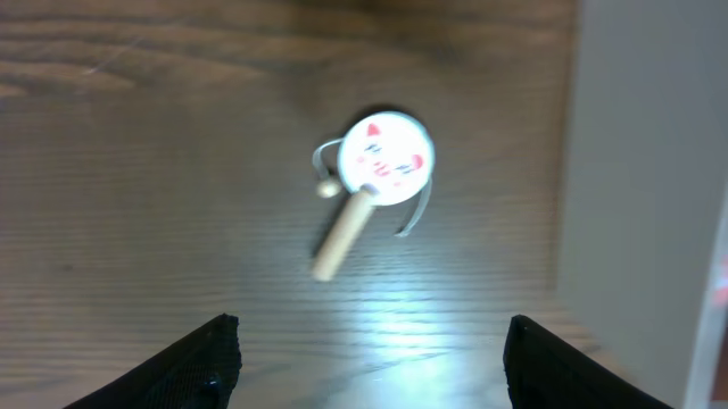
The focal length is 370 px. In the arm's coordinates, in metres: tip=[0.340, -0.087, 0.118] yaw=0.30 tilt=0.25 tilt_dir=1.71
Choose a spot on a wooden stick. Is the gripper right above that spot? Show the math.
Wooden stick: at (342, 236)
Going straight down, the gripper lands at: (358, 221)
Error right in the picture ≈ -0.009 m
Error up in the picture ≈ -0.010 m
Picture right, in the arm's axes = (cos(yaw), sin(yaw)) = (cos(0.30), sin(0.30)) = (0.955, 0.296)
Picture up, in the arm's axes = (-sin(yaw), cos(yaw)) = (-0.296, 0.955)
Move = error right × picture right + error up × picture up = -0.009 × (0.955, 0.296) + (-0.010) × (-0.296, 0.955) = (-0.006, -0.012) m
Target = tip + move = (0.340, -0.087) + (-0.006, -0.012) = (0.334, -0.099) m
Length of the move = √((-0.006)² + (-0.012)²) = 0.013 m
Lined up (within 0.02 m)? 0.013 < 0.02, so yes
